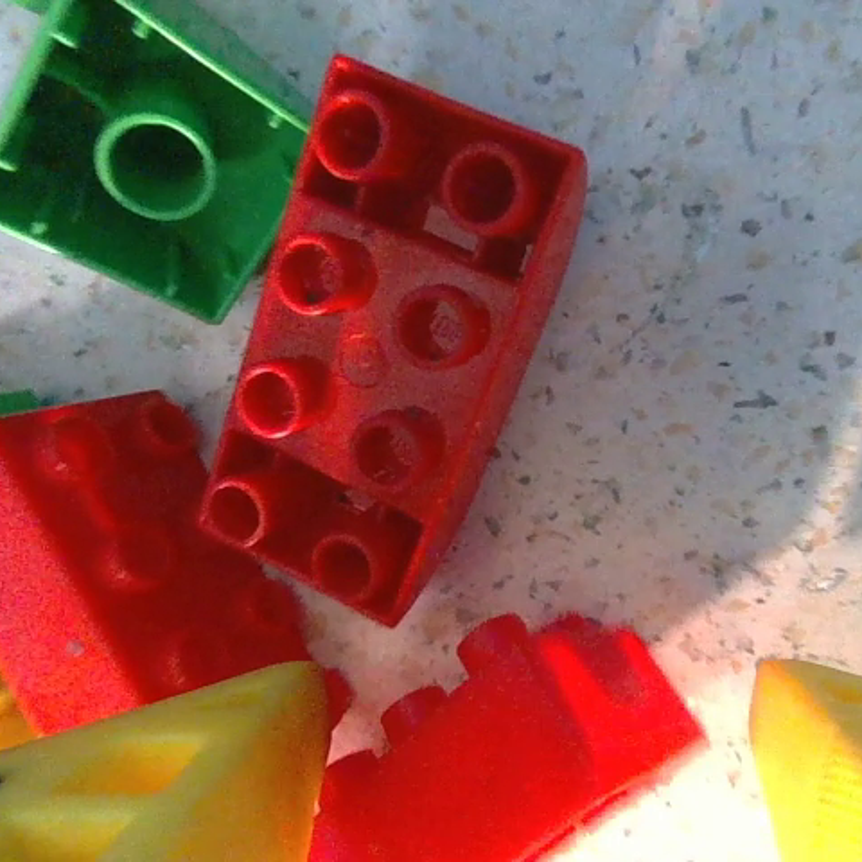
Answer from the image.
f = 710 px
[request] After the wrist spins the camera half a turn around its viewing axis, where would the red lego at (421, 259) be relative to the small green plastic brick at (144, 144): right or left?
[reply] left
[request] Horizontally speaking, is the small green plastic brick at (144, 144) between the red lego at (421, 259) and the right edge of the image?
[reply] no
